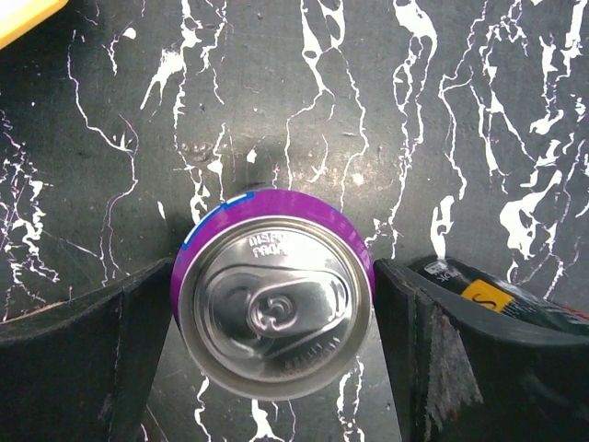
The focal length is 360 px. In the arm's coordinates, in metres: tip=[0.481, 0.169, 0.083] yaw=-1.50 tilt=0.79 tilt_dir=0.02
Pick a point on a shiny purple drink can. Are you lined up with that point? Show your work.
Shiny purple drink can: at (272, 289)
Spot straight below the gripper: (275, 265)
Error right in the picture ≈ -0.003 m
Error up in the picture ≈ 0.003 m
Picture right, in the arm's axes = (cos(yaw), sin(yaw)) = (cos(-1.50), sin(-1.50)) = (0.071, -0.997)
Picture up, in the arm's axes = (-sin(yaw), cos(yaw)) = (0.997, 0.071)
Move = error right * picture right + error up * picture up = -0.003 * (0.071, -0.997) + 0.003 * (0.997, 0.071) = (0.003, 0.003) m
Target = tip + move = (0.481, 0.169) + (0.003, 0.003) = (0.484, 0.172) m
Distance to move = sqrt(0.003^2 + 0.003^2) = 0.004 m
Lined up (within 0.02 m)? 0.004 < 0.02, so yes
